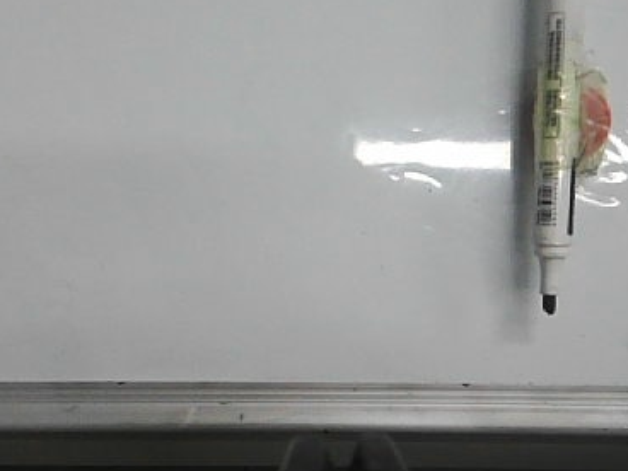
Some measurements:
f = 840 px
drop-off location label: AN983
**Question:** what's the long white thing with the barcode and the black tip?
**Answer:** a marker

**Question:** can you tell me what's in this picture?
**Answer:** a white marker with a black tip is held up against a shiny whiteboard, with the board's metal frame running along the bottom.

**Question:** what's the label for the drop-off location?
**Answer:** the drop-off location label is AN983.

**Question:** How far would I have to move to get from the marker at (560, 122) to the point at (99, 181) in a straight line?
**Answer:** about 6.8 inches

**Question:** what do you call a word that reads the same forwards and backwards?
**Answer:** a palindrome

